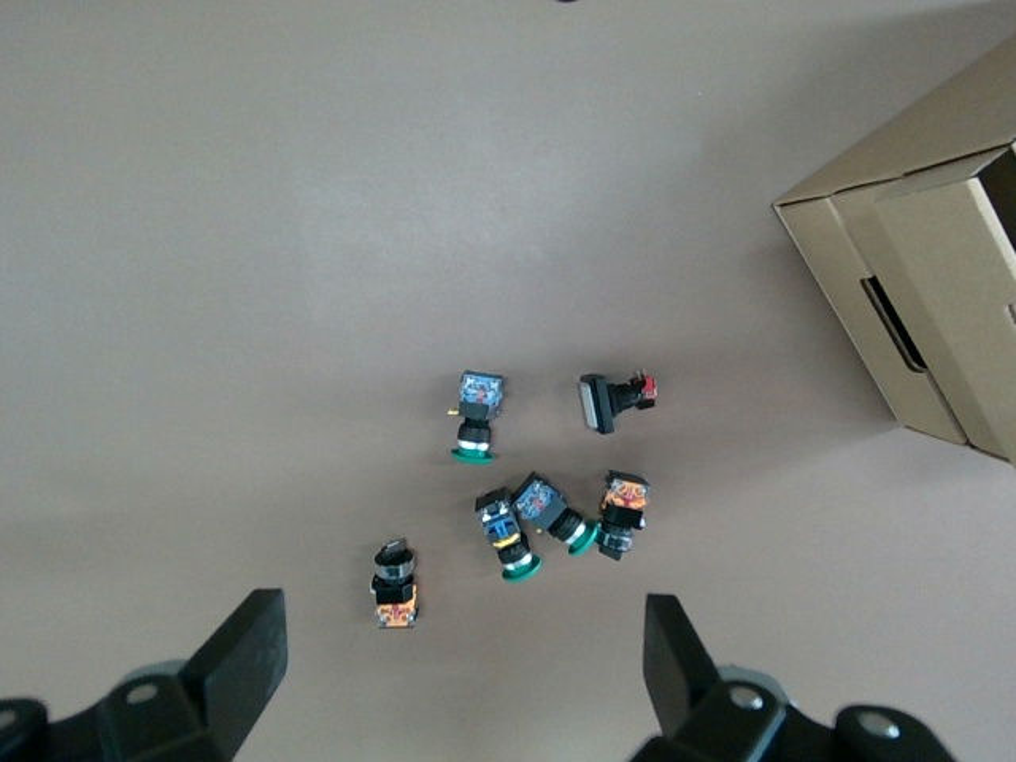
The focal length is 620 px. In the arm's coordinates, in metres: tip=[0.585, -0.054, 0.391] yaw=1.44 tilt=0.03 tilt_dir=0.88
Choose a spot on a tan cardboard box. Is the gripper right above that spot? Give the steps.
Tan cardboard box: at (929, 280)
Going straight down, the gripper lands at: (485, 397)
Error right in the image ≈ 0.295 m
Error up in the image ≈ 0.091 m
Image right, in the arm's axes = (cos(yaw), sin(yaw)) = (cos(1.44), sin(1.44)) = (0.130, 0.991)
Image up, in the arm's axes = (-sin(yaw), cos(yaw)) = (-0.991, 0.130)
Move = error right × image right + error up × image up = 0.295 × (0.130, 0.991) + 0.091 × (-0.991, 0.130) = (-0.052, 0.304) m
New position = tip + move = (0.585, -0.054) + (-0.052, 0.304) = (0.533, 0.250) m
Length of the move = √((-0.052)² + 0.304²) = 0.308 m
Lined up (within 0.02 m)? 0.308 ≥ 0.02, so no
